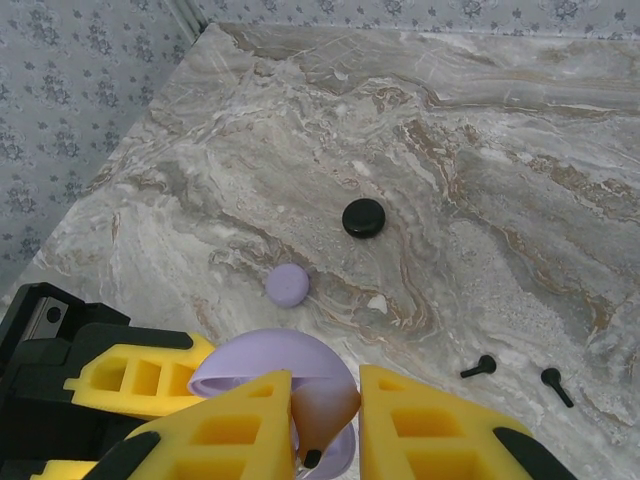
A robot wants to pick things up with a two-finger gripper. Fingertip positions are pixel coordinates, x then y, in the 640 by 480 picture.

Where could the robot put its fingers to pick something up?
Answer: [[337, 232], [393, 210]]

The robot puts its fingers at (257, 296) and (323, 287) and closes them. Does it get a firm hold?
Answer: Yes

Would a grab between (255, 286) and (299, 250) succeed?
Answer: No

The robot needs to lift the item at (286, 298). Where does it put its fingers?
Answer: [[267, 310], [311, 265]]

